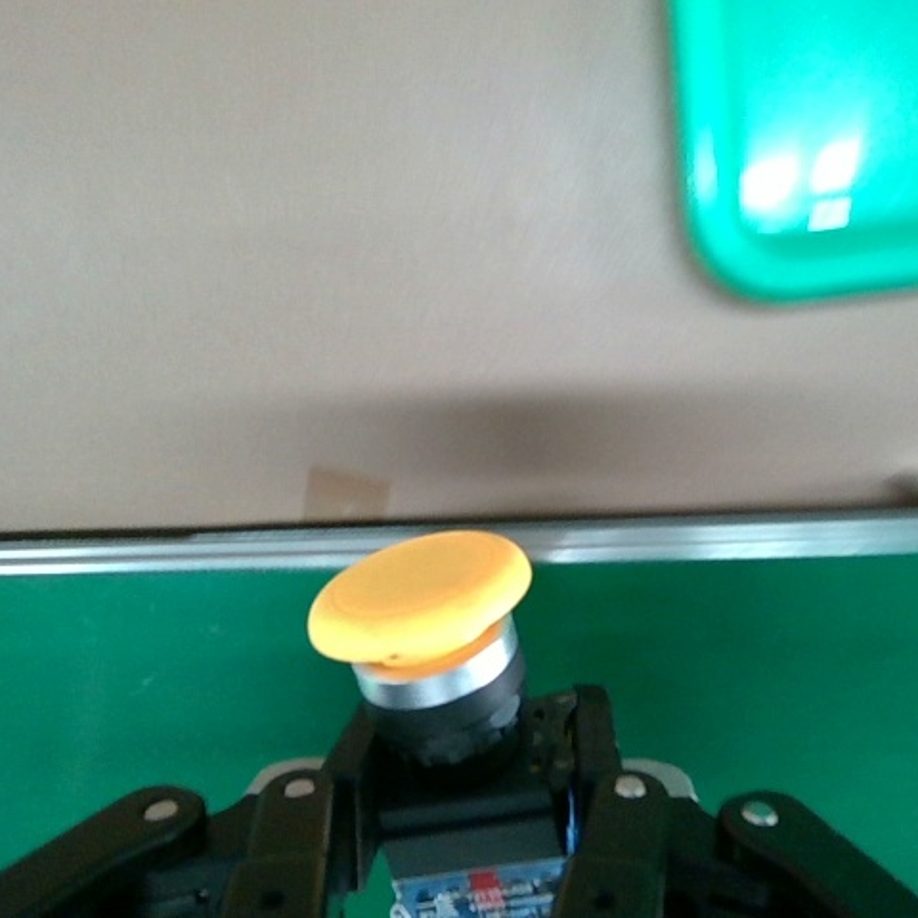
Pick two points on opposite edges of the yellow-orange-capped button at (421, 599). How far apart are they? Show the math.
True size ≈ 3.8 cm
Endpoints: (309, 627), (530, 574)
Size in pixels = sqrt((530 - 309)^2 + (627 - 574)^2) = 227 px
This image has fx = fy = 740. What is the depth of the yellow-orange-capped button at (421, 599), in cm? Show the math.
Distance from the camera = focal length * true size / size in pixels = 740 * 3.8 / 227 = 12.4 cm
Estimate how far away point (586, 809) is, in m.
0.123
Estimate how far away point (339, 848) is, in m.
0.113
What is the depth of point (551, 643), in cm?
19.1
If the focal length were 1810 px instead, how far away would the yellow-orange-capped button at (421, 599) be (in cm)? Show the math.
Distance from the camera = focal length * true size / size in pixels = 1810 * 3.8 / 227 = 30.3 cm
